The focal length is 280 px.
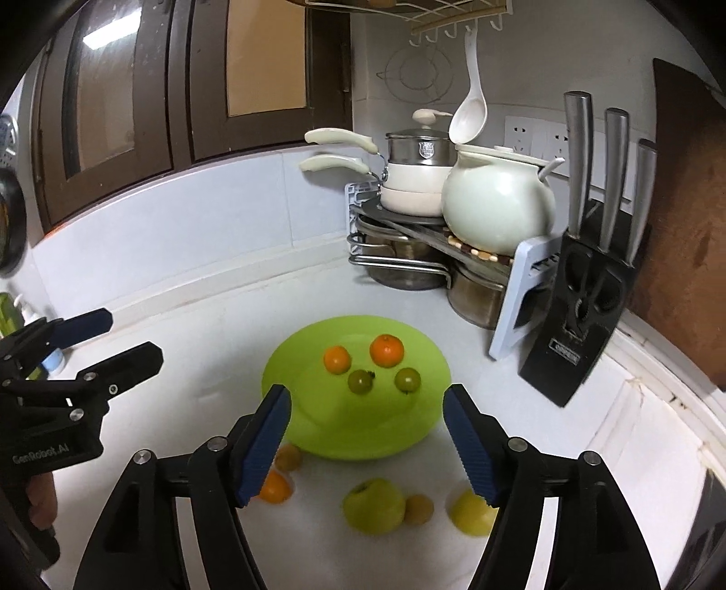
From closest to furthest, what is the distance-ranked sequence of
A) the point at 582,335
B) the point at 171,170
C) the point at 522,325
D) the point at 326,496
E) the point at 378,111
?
1. the point at 326,496
2. the point at 582,335
3. the point at 522,325
4. the point at 171,170
5. the point at 378,111

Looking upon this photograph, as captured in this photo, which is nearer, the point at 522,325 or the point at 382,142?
the point at 522,325

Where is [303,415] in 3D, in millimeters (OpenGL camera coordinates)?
(-68, -111, -280)

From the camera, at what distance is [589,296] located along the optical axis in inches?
8.06

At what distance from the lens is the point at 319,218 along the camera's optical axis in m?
0.562

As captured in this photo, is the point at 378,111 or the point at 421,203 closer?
the point at 421,203

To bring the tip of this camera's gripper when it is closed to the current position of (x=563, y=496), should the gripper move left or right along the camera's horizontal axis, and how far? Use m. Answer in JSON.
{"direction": "right", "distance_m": 0.059}

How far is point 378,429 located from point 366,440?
0.067 feet

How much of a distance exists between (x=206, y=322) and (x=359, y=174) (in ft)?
1.393

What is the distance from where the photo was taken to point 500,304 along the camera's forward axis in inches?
14.73

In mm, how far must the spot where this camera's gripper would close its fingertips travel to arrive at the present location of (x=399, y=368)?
217

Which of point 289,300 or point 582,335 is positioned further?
point 289,300

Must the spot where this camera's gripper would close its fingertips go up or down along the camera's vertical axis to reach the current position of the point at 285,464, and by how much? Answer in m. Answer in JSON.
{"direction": "down", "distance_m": 0.105}

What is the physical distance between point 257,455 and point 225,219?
1.655 ft

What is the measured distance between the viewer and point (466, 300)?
40.7 cm

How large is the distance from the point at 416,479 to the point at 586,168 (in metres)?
0.315

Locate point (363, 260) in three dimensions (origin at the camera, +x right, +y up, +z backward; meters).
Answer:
(-0.007, 0.084, -0.450)

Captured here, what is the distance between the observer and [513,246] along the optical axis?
0.291 meters

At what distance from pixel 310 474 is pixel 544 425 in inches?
10.37

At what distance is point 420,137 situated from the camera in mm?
380

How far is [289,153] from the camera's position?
0.459 metres

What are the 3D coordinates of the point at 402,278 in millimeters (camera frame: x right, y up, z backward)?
(62, 58, -487)

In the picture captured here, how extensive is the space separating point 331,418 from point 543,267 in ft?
1.024

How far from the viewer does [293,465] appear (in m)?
0.226

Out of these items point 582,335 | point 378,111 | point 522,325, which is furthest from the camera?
point 378,111

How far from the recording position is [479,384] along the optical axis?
32.0 cm

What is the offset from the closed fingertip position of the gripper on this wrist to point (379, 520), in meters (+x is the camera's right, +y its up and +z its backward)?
(0.008, -0.118, -0.036)
